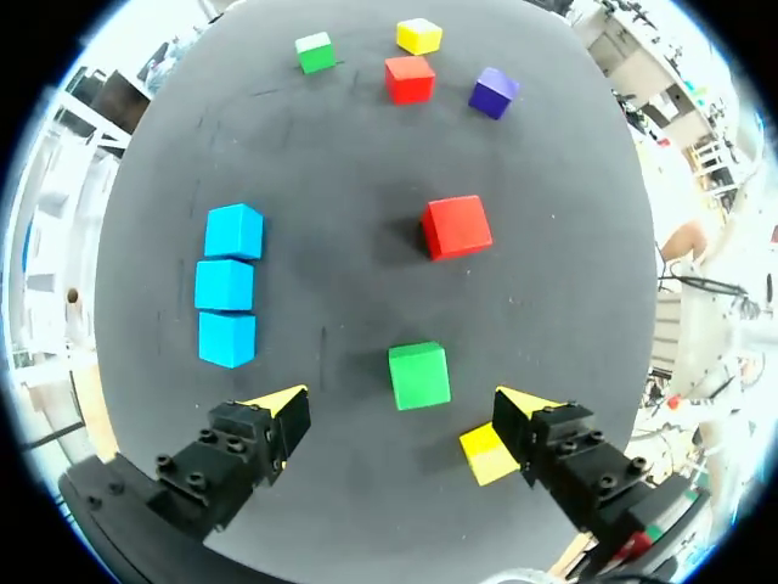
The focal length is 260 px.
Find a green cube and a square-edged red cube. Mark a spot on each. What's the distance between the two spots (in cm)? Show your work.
Green cube: at (417, 365), depth ≈ 13.0 cm
Square-edged red cube: at (455, 224), depth ≈ 13.1 cm
Gap in the image plane ≈ 7.7 cm
Depth gap = 13.1 − 13.0 = 0.1 cm
Distance = √(gap in the image plane² + depth gap²) = √(7.7² + 0.1²) = 7.7 cm
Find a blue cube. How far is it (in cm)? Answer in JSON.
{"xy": [234, 228], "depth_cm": 12.4}
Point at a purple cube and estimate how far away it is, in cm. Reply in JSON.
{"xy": [495, 90], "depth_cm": 13.5}
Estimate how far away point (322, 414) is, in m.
0.155
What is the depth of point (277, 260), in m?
0.155
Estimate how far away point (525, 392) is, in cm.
16.3
